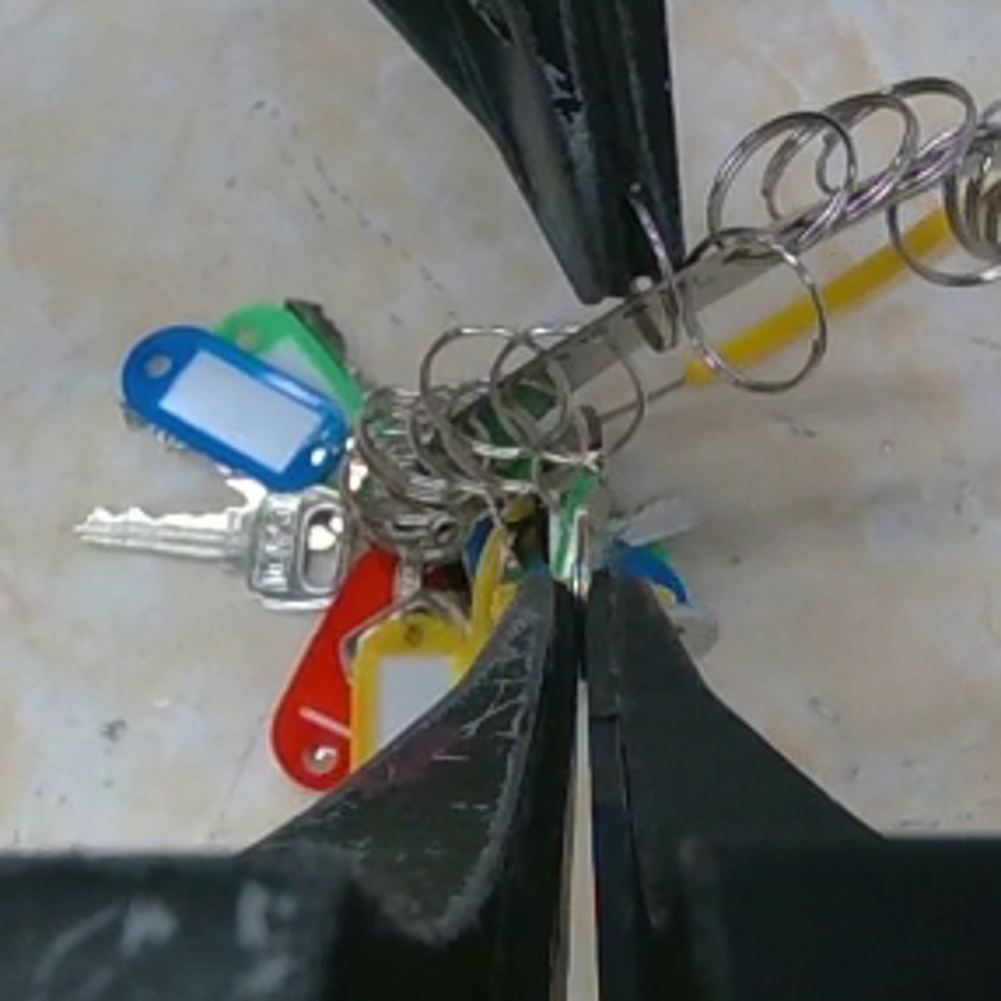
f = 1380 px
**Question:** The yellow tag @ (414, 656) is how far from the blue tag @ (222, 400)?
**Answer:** About 66 mm, straight-line.

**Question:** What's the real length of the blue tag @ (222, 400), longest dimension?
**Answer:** I'd say 49 mm.

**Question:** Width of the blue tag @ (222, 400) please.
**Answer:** That'd be about 21 mm.

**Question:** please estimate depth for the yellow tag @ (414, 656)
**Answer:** Roughly 251 mm.

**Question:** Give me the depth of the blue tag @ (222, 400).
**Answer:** About 273 mm from the camera.

